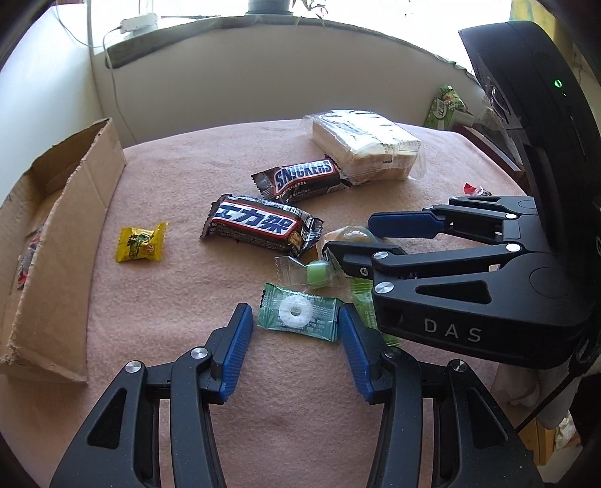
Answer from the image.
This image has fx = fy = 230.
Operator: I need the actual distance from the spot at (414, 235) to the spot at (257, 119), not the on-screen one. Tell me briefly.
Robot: roughly 64 cm
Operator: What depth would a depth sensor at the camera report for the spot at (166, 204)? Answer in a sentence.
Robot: It's roughly 17 cm from the lens.
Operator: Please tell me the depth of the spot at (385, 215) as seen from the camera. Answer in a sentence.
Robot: It's 15 cm away.
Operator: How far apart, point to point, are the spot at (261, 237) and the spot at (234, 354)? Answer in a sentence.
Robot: My estimate is 8 cm.
